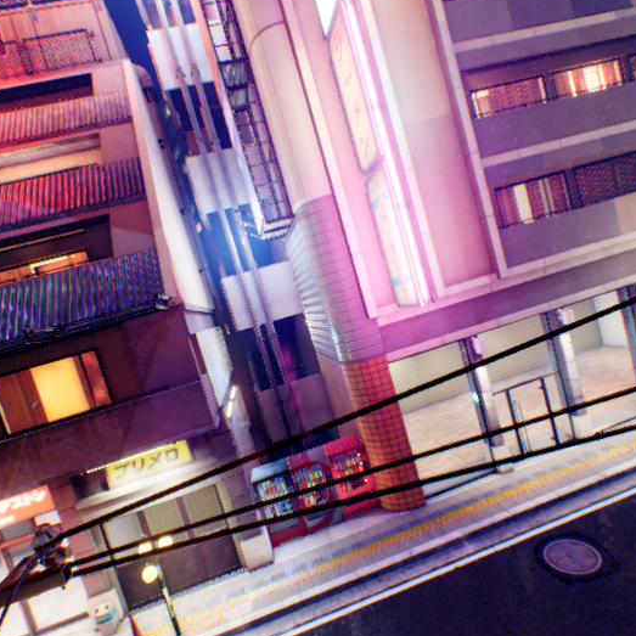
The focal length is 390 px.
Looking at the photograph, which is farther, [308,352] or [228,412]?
[308,352]

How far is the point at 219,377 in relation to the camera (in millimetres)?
12205

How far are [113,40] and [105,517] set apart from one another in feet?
62.3

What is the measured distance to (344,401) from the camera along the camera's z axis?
40.6ft

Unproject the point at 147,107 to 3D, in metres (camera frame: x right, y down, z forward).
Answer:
(-6.82, -8.38, 15.80)

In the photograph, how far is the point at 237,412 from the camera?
1446 centimetres

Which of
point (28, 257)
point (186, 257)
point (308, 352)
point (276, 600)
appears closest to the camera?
point (276, 600)

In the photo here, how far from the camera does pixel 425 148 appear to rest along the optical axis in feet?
36.0

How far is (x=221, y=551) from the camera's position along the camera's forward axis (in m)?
10.2

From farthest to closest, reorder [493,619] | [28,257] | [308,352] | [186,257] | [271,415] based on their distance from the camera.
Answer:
[308,352] > [271,415] > [186,257] > [28,257] > [493,619]

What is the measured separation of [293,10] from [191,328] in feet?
27.4

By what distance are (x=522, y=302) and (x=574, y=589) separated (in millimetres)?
7129

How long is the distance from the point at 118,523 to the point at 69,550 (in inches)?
418

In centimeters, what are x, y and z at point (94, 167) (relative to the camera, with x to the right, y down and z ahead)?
(-662, -443, 1159)

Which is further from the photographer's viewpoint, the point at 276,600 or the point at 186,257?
the point at 186,257

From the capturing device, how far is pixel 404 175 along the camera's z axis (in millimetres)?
10592

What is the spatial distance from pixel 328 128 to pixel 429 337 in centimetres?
629

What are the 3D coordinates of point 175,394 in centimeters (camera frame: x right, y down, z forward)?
(-332, 180, 897)

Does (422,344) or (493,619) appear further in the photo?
(422,344)

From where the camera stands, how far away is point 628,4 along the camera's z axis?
39.0ft

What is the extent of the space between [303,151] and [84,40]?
11.6m

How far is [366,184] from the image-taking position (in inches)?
400

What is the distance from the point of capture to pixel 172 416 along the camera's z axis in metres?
8.96
